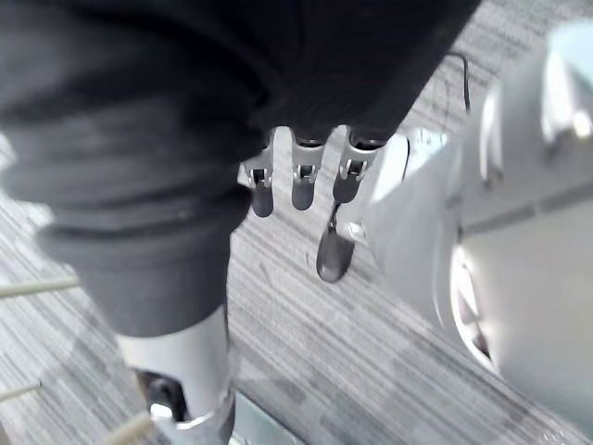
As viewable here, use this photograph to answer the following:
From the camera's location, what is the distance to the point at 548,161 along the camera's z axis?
0.09 meters

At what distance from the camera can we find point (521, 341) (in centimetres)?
10.0

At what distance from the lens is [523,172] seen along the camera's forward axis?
9.8cm

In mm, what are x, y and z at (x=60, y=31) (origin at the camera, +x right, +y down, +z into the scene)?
(-31, -27, 37)

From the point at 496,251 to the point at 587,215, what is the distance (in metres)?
0.03

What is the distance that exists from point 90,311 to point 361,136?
86.0 centimetres

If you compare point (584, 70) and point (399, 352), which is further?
point (399, 352)

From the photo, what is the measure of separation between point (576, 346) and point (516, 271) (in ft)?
0.09

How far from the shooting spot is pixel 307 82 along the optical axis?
0.07 m

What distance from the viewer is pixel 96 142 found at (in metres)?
0.04

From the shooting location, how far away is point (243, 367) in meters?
0.62

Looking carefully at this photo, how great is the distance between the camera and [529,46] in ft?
1.67

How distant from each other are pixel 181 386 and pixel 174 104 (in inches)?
2.32

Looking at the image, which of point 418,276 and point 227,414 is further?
point 418,276

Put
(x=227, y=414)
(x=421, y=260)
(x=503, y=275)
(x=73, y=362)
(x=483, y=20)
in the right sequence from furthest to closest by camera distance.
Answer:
(x=73, y=362)
(x=483, y=20)
(x=421, y=260)
(x=503, y=275)
(x=227, y=414)

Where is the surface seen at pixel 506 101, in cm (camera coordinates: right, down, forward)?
(8.2, -5.0, 10.5)

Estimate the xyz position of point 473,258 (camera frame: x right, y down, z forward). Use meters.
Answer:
(0.078, 0.011, 0.118)

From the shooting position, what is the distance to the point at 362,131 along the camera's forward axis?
94 millimetres

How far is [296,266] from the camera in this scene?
0.60 metres

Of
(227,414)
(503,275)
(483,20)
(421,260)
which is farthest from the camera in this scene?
(483,20)

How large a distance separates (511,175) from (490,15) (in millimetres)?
655

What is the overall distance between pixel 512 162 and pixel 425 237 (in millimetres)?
59

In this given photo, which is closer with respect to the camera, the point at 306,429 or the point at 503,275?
the point at 503,275
